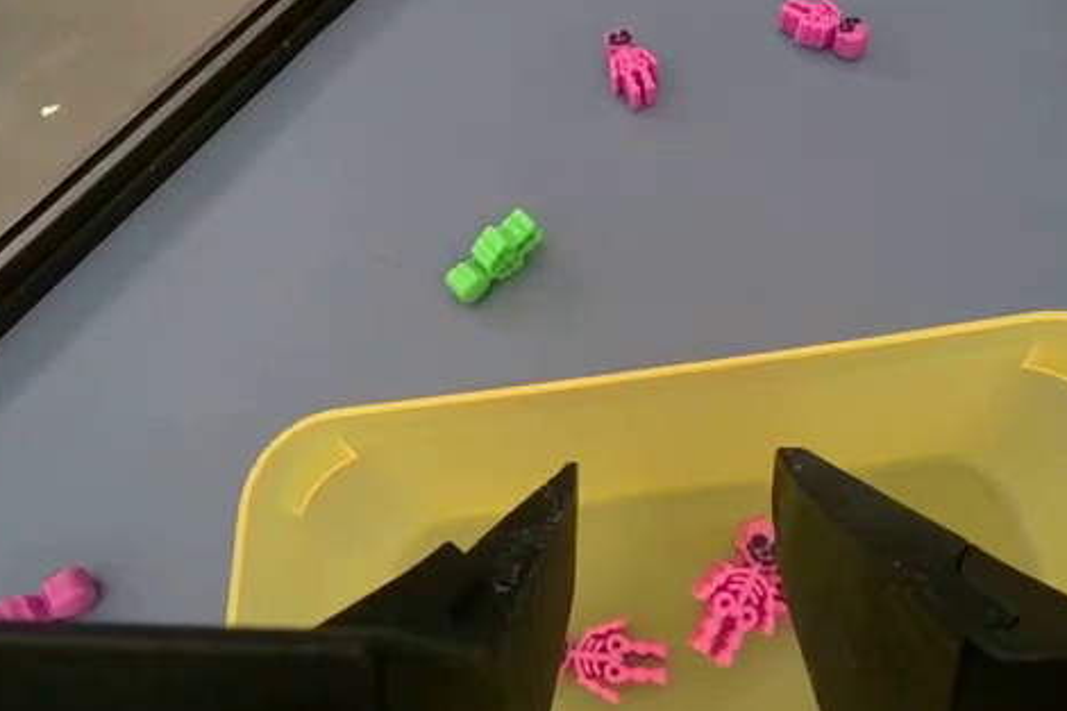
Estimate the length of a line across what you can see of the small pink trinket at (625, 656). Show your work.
Actual span ~ 2.1 cm
Endpoints: (576, 677), (658, 643)
Span in the image = sqrt((658 - 576)**2 + (677 - 643)**2) = 89 px
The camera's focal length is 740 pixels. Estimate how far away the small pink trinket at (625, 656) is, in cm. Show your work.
Distance = focal length * actual span / span in the image = 740 * 2.1 / 89 = 17.5 cm
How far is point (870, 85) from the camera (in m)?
0.266
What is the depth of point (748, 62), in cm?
27.8
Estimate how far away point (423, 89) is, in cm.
29.4
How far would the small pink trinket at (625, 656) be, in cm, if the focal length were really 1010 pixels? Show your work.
Distance = focal length * actual span / span in the image = 1010 * 2.1 / 89 = 23.8 cm
